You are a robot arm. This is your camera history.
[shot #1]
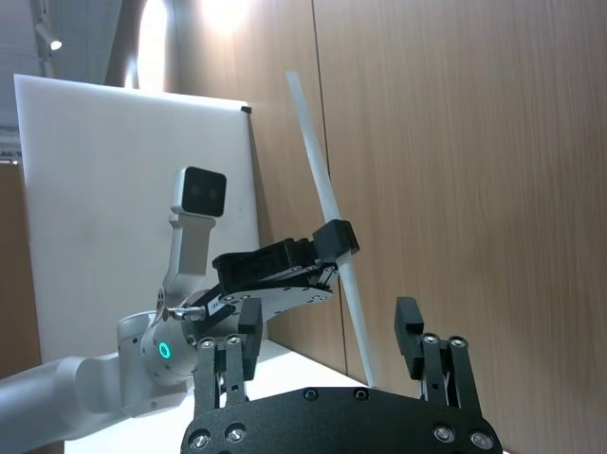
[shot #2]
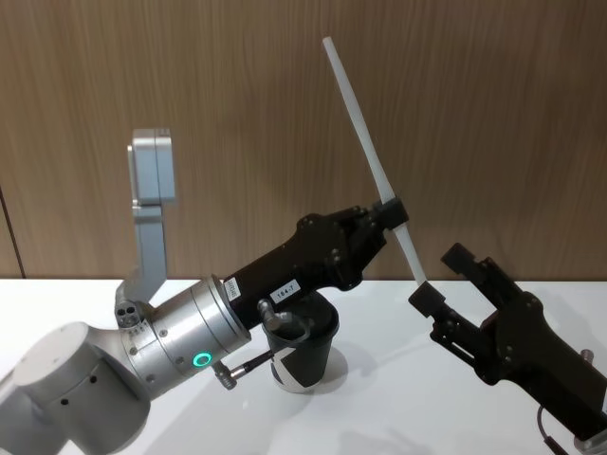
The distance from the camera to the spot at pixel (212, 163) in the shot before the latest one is 103.8 centimeters.
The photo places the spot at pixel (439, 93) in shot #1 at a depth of 53.5 centimeters.
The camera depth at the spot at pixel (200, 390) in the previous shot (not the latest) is 13.2 centimeters.
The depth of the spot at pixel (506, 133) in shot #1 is 45.8 centimeters.
